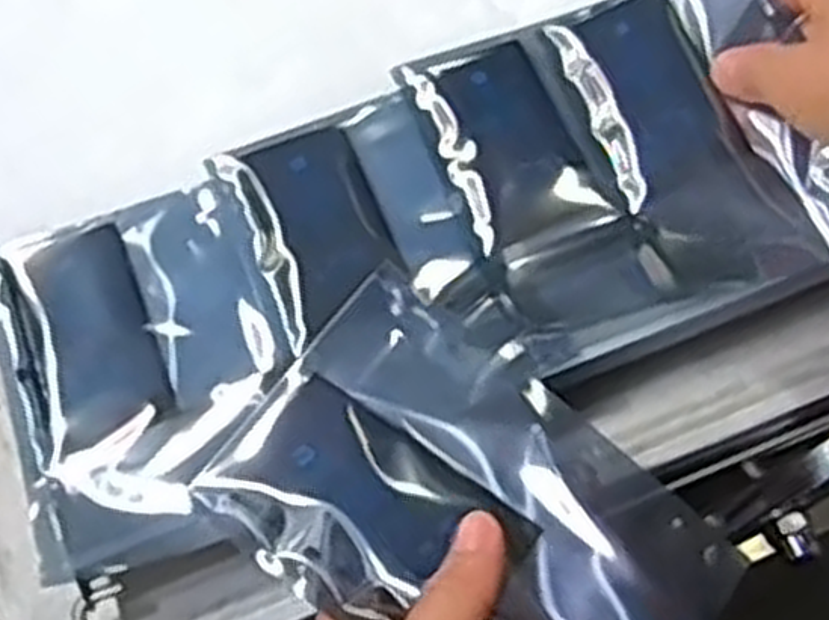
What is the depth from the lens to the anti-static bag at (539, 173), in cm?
47.2
